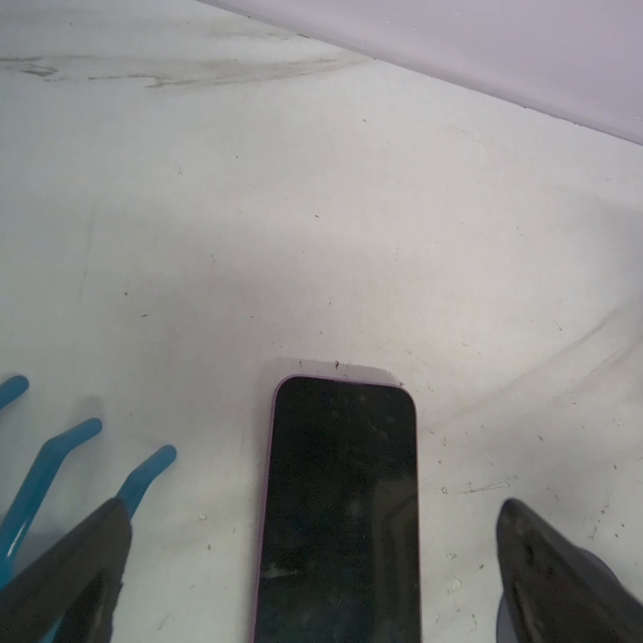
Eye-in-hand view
the purple-cased phone axial distance ahead of gripper: 2 inches.
lateral correction for the purple-cased phone: Right.
